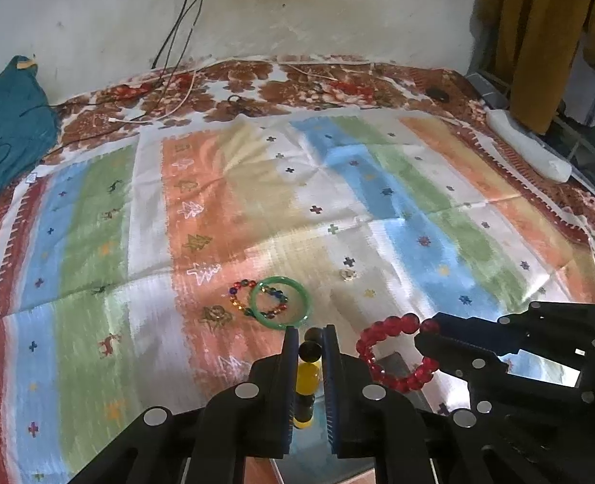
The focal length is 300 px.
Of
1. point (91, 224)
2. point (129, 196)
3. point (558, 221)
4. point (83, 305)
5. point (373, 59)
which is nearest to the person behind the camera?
point (83, 305)

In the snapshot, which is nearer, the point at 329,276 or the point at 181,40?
the point at 329,276

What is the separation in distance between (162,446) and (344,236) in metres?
0.397

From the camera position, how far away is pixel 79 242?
38.0 cm

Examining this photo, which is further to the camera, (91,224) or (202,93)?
(202,93)

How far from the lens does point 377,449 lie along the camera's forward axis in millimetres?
56

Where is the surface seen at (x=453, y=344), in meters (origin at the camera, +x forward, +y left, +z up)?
(0.138, -0.086, -0.055)

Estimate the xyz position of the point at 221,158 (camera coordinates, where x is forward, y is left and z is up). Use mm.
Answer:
(555, 151, 166)

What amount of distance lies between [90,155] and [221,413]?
2.377 ft

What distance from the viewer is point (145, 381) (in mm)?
258

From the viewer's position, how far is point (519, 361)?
0.304m

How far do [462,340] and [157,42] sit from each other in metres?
1.075

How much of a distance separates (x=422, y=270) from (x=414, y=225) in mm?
94

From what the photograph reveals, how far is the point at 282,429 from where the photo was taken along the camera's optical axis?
62 millimetres

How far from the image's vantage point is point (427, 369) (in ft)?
0.499

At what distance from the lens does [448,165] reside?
2.145 feet

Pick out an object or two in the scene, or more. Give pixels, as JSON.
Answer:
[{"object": "red bracelet", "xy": [393, 356]}]

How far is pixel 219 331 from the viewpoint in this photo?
0.319m
